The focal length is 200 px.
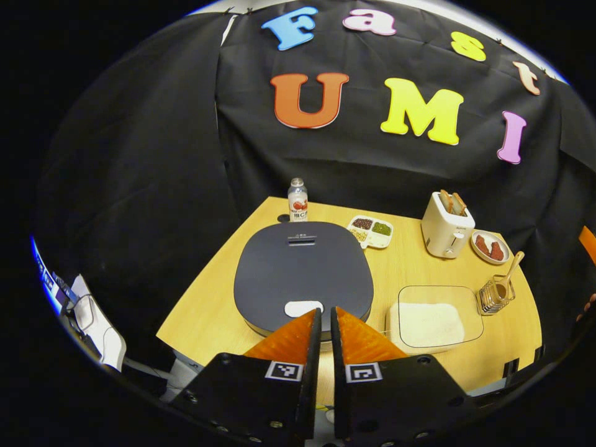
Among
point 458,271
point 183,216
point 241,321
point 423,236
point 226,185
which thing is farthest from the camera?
point 226,185

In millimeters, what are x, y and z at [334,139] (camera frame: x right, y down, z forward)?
(131, -378, 715)

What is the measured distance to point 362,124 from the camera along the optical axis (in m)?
0.65

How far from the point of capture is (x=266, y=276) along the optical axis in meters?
0.27

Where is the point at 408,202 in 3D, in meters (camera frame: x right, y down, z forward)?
(0.481, -0.111, 0.772)

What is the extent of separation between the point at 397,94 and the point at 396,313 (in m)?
0.82

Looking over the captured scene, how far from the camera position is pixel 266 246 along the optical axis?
12.99 inches

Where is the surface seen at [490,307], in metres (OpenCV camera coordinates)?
(0.453, 0.241, 0.263)

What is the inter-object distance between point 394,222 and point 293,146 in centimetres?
53.3

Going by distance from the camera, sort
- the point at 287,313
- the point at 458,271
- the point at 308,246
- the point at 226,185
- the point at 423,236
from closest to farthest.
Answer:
the point at 287,313
the point at 308,246
the point at 458,271
the point at 423,236
the point at 226,185

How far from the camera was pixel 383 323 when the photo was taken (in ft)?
1.16

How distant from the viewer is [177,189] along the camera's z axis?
27.87 inches

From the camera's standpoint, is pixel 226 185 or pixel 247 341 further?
pixel 226 185

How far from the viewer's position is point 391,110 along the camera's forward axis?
582 millimetres

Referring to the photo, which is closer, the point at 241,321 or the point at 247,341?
the point at 247,341

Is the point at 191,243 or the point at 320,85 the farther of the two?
the point at 191,243

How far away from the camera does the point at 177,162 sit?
2.173ft

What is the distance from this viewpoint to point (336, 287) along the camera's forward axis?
247 millimetres

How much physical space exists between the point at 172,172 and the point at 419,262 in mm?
961

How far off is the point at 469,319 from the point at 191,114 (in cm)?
114.7

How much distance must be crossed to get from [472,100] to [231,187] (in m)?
1.22

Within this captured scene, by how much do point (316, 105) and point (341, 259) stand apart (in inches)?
26.94

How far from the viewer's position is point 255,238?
35.3 centimetres
